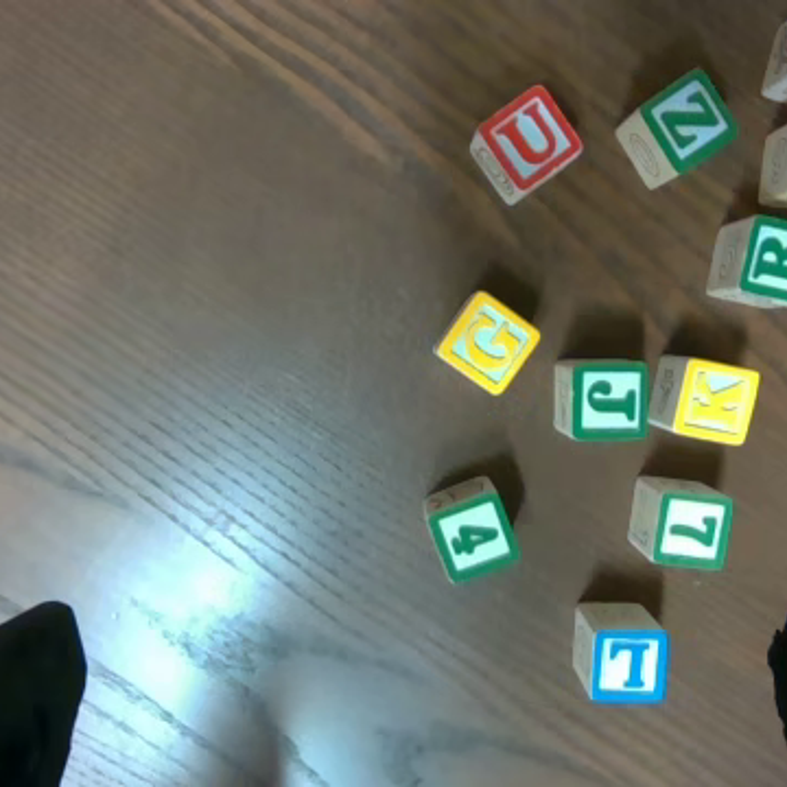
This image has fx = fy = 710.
Would the gripper have to move left or right to meet the yellow block at x=715, y=394?
A: left
B: right
B
Determine the axial distance between the fingertips and the yellow block at x=715, y=394.
A: 30cm
B: 6cm
C: 10cm
D: 18cm
D
